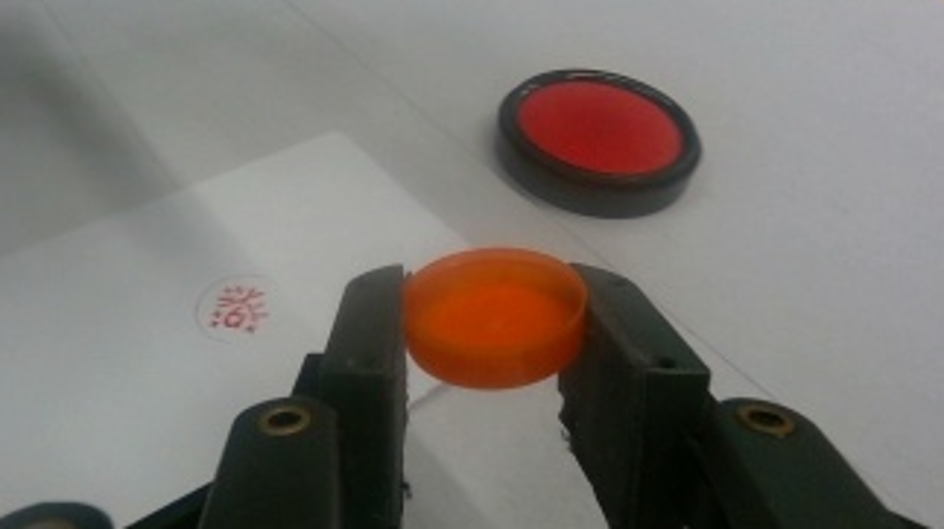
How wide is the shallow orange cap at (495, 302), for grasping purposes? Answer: 0.9 in
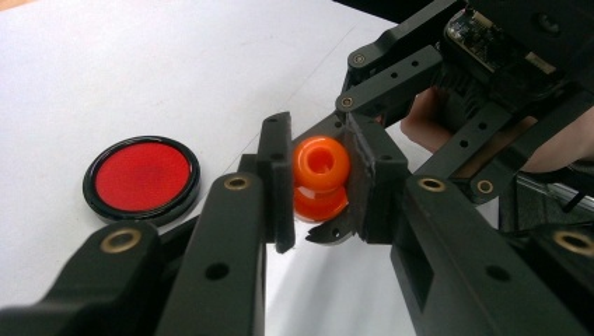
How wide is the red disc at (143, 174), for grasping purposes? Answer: 2.1 in
